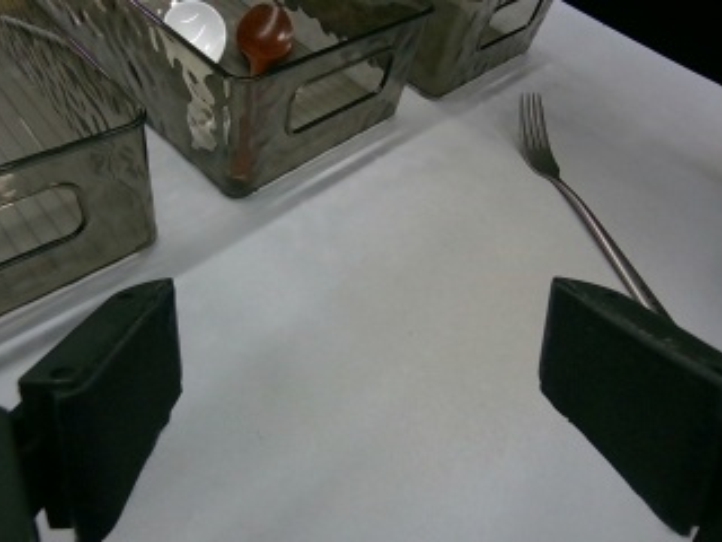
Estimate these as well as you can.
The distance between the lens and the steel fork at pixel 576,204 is 33.1 cm.
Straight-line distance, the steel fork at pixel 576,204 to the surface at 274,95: 21.1 cm.
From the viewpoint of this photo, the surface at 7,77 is 28.5 cm away.
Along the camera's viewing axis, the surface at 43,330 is 20.2 cm out.
